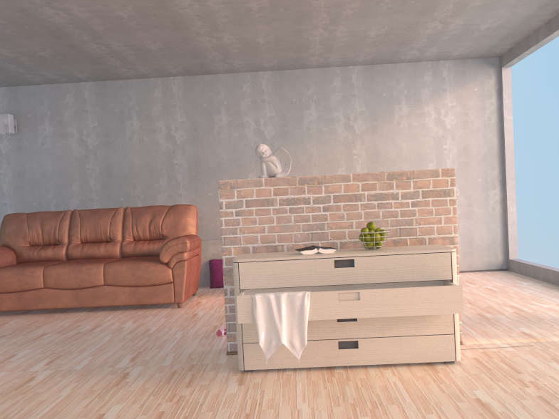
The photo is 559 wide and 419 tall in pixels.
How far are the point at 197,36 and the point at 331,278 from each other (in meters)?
3.32

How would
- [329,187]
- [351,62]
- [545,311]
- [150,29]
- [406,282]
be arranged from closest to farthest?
[406,282] → [329,187] → [545,311] → [150,29] → [351,62]

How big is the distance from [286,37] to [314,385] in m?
3.85

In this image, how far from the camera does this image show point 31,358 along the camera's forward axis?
3.99 metres

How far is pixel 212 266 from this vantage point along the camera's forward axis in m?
7.18

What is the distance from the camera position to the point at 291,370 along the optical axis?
11.0ft

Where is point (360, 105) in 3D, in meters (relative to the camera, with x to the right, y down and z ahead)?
(0.94, -1.21, 7.42)

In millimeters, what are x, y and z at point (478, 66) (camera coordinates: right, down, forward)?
(2292, -1648, 7380)

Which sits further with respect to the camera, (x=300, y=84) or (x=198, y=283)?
(x=300, y=84)

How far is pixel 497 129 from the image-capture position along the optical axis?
24.2 ft

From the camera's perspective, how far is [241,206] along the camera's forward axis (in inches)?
150

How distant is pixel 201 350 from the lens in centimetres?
395

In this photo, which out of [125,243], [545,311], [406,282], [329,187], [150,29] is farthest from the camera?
[125,243]

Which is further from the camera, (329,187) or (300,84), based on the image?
(300,84)

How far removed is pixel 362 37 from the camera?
6.16 metres

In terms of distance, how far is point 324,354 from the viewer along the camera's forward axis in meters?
3.34

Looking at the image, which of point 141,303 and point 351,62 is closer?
point 141,303

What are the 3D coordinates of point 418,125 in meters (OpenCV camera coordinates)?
(1.61, -0.97, 7.40)

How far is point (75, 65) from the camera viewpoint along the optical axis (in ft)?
21.9

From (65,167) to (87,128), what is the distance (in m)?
0.54

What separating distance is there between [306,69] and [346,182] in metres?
3.94

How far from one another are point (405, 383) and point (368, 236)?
2.75 feet

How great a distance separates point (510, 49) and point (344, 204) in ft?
13.8
